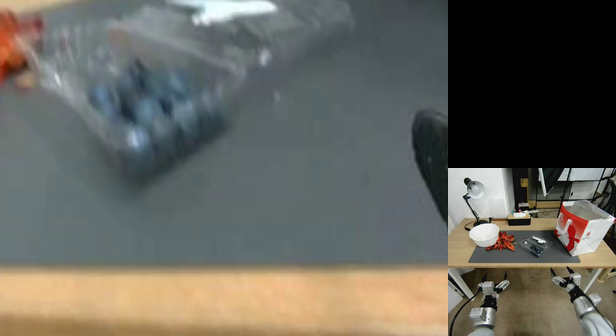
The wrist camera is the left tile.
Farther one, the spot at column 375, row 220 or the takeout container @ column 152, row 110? the takeout container @ column 152, row 110
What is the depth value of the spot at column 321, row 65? 0.376 m
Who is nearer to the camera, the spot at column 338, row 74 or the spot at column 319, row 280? the spot at column 319, row 280
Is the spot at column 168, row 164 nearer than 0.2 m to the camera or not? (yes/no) no
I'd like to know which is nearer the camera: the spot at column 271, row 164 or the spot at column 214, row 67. the spot at column 271, row 164
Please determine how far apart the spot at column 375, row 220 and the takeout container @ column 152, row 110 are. 0.154 m
